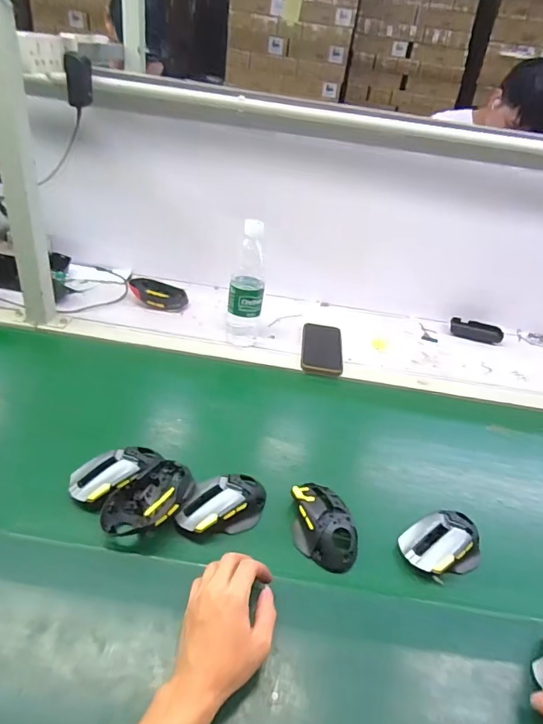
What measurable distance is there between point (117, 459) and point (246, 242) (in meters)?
0.41

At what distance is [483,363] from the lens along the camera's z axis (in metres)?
0.94

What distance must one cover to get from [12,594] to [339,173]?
0.99 m

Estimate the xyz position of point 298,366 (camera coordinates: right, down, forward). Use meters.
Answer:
(0.048, 0.009, 0.863)

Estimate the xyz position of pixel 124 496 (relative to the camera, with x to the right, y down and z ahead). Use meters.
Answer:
(-0.176, 0.160, 0.567)

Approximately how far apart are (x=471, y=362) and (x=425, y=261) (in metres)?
0.33

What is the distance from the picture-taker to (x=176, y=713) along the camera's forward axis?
1.246 ft

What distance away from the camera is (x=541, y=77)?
1.32 m

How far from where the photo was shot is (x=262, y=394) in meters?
0.86

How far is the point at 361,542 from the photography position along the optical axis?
0.58 metres

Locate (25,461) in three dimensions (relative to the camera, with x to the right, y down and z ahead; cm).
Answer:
(-47.2, 19.1, 91.2)

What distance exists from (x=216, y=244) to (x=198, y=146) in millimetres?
218

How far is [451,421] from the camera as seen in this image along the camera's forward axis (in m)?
0.79

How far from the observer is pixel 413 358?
92.5cm

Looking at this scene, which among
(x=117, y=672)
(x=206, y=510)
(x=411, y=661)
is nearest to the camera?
(x=117, y=672)

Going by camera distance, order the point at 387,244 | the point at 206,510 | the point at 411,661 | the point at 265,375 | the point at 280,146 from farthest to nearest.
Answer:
the point at 387,244 > the point at 280,146 > the point at 265,375 > the point at 206,510 > the point at 411,661

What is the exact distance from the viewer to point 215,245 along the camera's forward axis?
110.8 cm

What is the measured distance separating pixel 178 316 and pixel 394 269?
0.56 m

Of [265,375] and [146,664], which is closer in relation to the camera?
[146,664]

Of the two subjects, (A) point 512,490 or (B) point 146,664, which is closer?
(B) point 146,664

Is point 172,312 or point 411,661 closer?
point 411,661

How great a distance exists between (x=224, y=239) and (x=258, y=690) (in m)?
0.90

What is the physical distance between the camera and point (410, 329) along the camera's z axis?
1019 mm
